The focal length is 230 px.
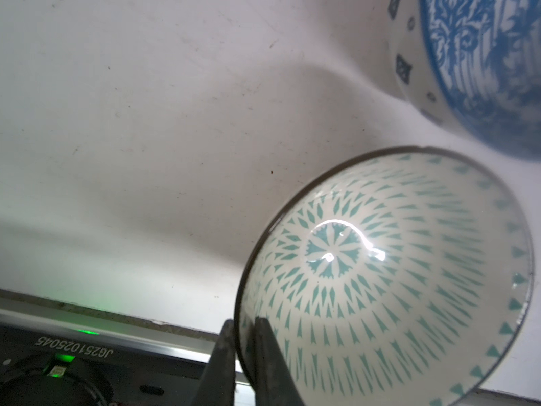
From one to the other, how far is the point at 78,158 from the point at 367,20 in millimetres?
164

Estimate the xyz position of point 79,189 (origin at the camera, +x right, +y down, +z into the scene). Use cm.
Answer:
(-10.6, -0.7, 11.5)

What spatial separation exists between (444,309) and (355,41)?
0.433ft

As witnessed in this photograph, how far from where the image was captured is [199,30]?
4.23 inches

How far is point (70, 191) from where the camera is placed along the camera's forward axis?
115 millimetres

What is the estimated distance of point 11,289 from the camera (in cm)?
12.3

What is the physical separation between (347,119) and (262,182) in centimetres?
5.6

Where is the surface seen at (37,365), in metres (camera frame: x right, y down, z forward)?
(-0.137, 0.090, 0.121)

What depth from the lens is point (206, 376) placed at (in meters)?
0.065

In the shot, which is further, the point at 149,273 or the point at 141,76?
the point at 149,273

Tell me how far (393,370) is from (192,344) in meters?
0.118

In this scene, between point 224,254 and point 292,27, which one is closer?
point 292,27

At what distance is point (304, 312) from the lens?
135 mm

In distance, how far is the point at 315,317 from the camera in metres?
0.135

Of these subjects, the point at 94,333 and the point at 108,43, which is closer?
the point at 108,43

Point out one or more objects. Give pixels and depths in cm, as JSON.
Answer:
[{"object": "white lattice bowl", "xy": [383, 280], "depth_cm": 13.9}, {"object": "blue floral bowl", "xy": [496, 70], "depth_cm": 12.5}]

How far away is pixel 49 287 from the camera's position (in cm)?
12.6

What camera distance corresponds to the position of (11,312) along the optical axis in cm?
12.3
